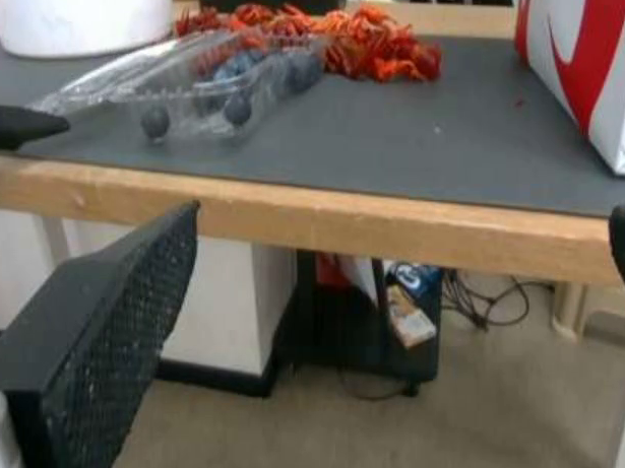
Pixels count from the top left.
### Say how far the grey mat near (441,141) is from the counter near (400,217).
95 mm.

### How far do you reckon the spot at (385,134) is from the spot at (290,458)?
926 mm.

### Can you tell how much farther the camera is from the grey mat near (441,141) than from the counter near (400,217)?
73 mm.

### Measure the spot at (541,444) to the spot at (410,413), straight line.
312 mm.

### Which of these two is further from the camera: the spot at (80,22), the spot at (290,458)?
The spot at (290,458).

